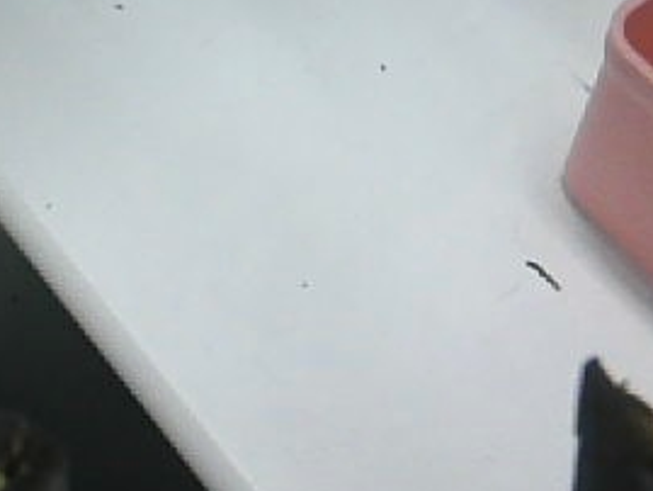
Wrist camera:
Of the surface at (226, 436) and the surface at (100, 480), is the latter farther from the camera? Yes.
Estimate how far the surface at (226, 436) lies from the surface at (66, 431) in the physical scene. The surface at (66, 431) and the surface at (226, 436) are 0.743 metres apart.
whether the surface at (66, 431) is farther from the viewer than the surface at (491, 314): Yes.
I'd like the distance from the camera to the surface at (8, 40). The range from the camera to the surface at (8, 40) is 0.451 metres.
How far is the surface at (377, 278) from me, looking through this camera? From the viewpoint of this photo, the surface at (377, 278) is 0.428 metres away.
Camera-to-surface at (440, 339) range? Measured from the camera, the surface at (440, 339) is 0.421 metres away.
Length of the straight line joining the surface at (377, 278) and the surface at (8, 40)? The segment joining the surface at (377, 278) and the surface at (8, 40) has a length of 0.168 metres.
